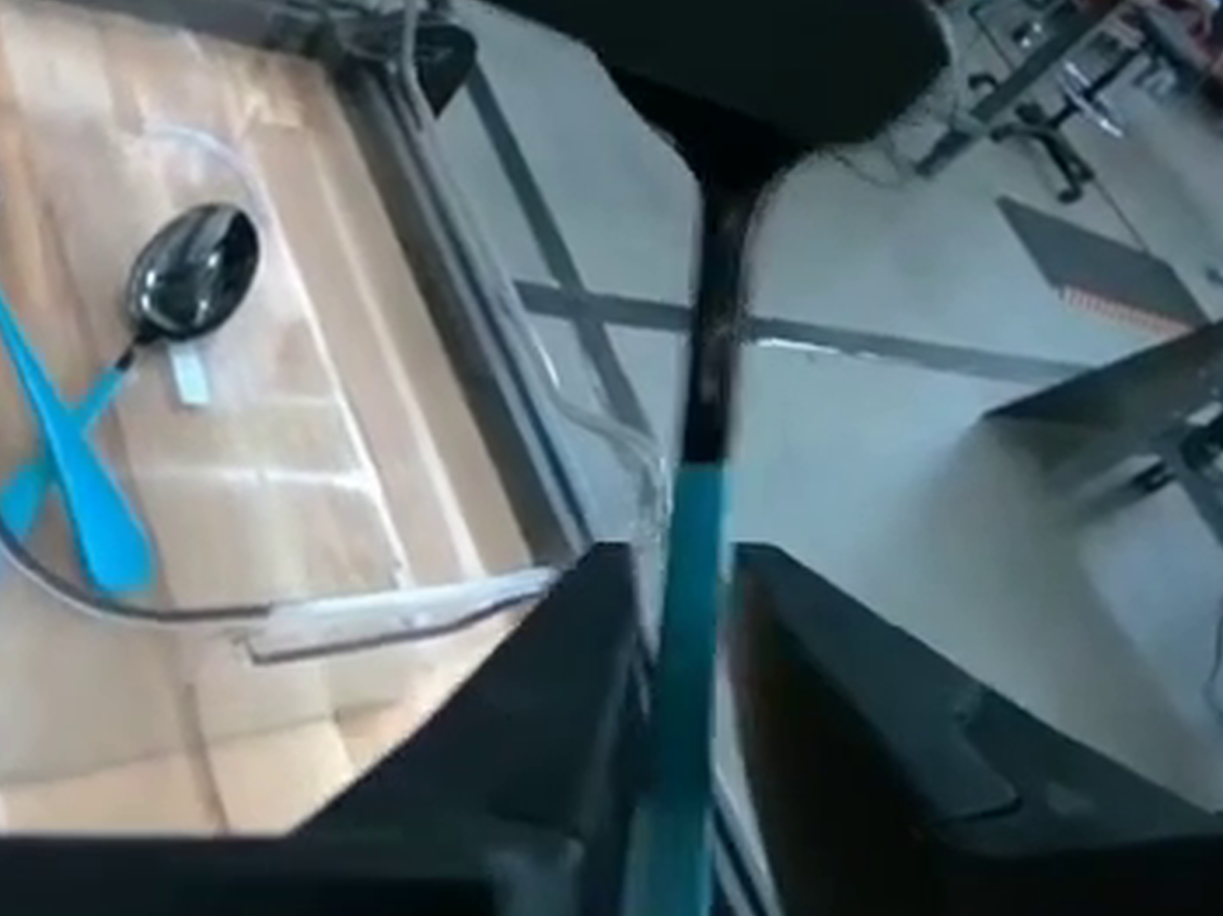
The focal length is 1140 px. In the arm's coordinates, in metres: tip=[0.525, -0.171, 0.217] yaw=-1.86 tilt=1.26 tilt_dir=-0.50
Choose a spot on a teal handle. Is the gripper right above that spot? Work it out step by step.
Teal handle: pixel (683, 610)
Going straight down, the gripper lands: below the image
Offset right in the image ≈ -0.009 m
Offset up in the image ≈ -0.009 m (measured parallel to the ground, though from here the point appears above the landing spot)
Image right, in the arm's axes = (cos(yaw), sin(yaw)) = (cos(-1.86), sin(-1.86)) = (-0.285, -0.958)
Image up, in the arm's axes = (-sin(yaw), cos(yaw)) = (0.958, -0.285)
Move = offset right × image right + offset up × image up = -0.009 × (-0.285, -0.958) + (-0.009) × (0.958, -0.285) = (-0.006, 0.011) m
Goal = tip + move = (0.525, -0.171) + (-0.006, 0.011) = (0.519, -0.160) m
Length of the move = √((-0.006)² + 0.011²) = 0.013 m
Lined up (within 0.02 m)? 0.013 < 0.02, so yes
